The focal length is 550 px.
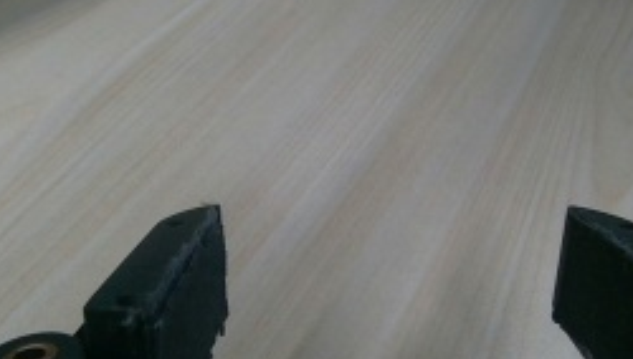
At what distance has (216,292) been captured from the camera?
9.2 centimetres

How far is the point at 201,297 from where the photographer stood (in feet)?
0.275

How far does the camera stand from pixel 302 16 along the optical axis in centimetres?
21.0

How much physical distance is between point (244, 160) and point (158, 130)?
30 mm

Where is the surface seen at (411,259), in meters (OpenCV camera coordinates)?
(0.026, 0.022, 0.147)

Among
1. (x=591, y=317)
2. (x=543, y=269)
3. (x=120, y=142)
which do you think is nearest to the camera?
(x=591, y=317)

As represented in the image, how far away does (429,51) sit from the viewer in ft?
0.654

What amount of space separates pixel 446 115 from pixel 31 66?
0.457 feet

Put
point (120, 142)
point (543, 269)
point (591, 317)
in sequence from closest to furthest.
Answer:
point (591, 317) → point (543, 269) → point (120, 142)

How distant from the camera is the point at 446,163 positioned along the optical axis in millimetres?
168

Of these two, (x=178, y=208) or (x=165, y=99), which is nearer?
(x=178, y=208)

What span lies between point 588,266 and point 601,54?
14.1 cm

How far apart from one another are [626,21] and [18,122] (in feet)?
0.727

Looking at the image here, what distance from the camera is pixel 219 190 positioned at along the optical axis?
16.0 cm

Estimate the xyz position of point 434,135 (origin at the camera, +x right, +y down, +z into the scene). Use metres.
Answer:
(0.038, -0.014, 0.175)

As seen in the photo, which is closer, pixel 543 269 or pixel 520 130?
pixel 543 269

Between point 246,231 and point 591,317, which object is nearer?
point 591,317

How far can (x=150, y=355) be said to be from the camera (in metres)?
0.066

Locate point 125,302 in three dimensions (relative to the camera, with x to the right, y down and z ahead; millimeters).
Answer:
(-24, 15, 69)

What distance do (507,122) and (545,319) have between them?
0.069 meters

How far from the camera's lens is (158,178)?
162mm

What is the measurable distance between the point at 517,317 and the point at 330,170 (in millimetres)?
67

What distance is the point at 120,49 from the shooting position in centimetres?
19.7
